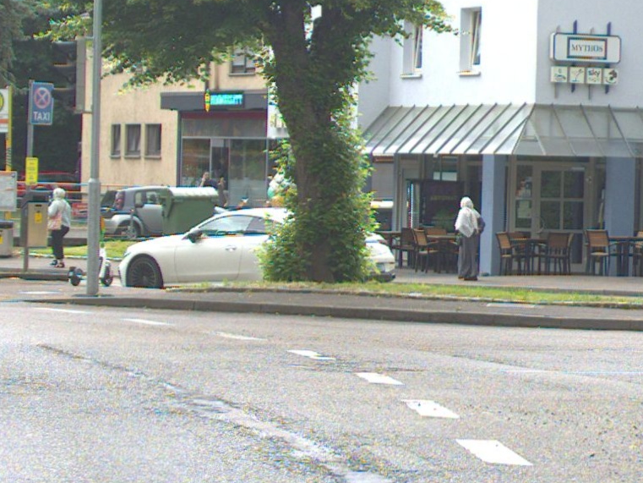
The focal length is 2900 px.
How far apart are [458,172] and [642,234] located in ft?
34.7

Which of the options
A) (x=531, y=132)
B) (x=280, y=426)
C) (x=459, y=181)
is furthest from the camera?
(x=459, y=181)

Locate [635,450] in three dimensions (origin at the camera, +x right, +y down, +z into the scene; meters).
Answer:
(1.80, 1.19, 16.59)

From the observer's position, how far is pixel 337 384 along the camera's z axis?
842 inches

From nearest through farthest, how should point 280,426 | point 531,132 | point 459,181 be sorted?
1. point 280,426
2. point 531,132
3. point 459,181

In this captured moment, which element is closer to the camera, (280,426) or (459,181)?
(280,426)

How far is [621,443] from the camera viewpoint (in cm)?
1699

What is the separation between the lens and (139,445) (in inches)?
638

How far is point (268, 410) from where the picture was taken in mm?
18832

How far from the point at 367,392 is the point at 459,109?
131 ft

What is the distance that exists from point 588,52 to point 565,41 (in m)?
0.51

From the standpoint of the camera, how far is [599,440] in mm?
17189

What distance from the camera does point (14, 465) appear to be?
49.2ft

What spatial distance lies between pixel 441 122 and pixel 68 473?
151ft

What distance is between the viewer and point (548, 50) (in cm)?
5672

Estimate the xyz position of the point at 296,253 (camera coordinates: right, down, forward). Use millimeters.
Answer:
(-341, 156, 39103)

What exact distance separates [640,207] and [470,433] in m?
40.2

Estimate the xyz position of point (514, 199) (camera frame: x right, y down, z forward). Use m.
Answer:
(3.88, -0.84, 58.05)

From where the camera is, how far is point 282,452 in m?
15.9

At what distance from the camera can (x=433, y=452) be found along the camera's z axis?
52.6 feet

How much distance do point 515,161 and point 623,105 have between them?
266 centimetres

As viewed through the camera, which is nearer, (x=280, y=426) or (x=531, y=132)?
(x=280, y=426)
